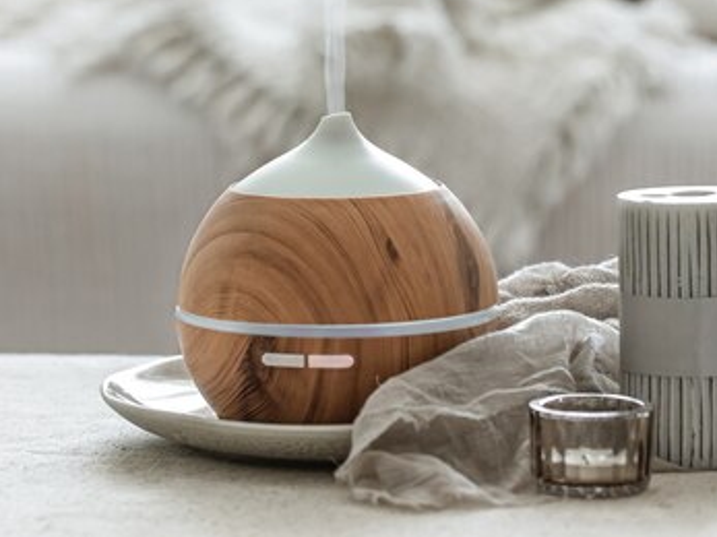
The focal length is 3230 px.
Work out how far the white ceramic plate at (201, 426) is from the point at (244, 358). 0.05 meters
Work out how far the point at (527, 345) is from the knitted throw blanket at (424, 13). 1.28 meters
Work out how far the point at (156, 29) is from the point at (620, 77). 0.43 meters
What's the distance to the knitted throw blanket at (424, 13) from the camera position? 2.86 meters
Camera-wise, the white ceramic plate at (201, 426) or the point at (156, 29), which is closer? The white ceramic plate at (201, 426)
